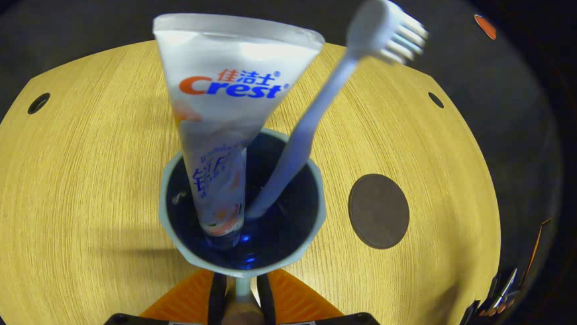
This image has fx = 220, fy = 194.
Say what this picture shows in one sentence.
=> The picture shows a gripper at the rim of a cup that holds a Crest tube and a pale brush-like item, on a light wood-grain surface.
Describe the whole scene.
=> A dark cup holding a white tube and a pale brush-like item with prongs or bristles at its end stands on a light wood-grain surface. A dark round spot is on the surface to the right of the cup, and the surroundings are dark. Orange and black gripper parts are visible at the bottom edge, by the cup's rim.
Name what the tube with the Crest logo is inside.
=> A dark cup
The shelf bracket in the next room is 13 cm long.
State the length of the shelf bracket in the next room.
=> The shelf bracket in the next room is 13 cm long.
Work out how far the point at column 333, row 266 is from the camera's viewpoint.
=> Somewhere near 20.1 cm.
